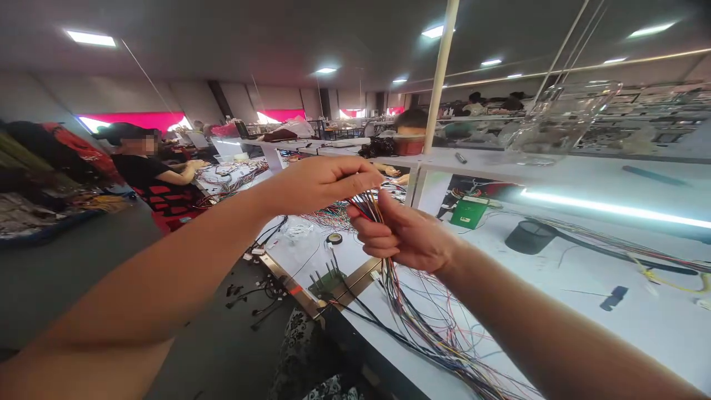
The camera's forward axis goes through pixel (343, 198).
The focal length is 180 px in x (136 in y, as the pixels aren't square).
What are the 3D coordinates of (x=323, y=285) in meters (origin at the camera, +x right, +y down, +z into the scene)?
(-0.052, 0.303, 0.458)

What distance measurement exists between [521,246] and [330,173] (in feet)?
2.34

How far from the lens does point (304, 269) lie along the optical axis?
0.51 meters

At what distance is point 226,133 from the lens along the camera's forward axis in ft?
4.75

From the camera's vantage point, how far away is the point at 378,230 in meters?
0.17

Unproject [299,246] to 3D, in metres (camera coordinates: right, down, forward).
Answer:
(-0.138, 0.203, 0.558)

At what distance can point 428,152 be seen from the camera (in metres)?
0.48

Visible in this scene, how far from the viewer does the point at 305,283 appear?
1.546 feet

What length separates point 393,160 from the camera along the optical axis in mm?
457

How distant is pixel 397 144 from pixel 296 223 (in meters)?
0.49

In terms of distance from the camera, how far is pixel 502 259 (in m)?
0.54

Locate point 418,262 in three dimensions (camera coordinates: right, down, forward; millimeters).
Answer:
(79, 89, 184)

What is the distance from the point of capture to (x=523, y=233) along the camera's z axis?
0.53 meters

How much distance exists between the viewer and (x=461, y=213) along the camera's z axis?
2.097 feet
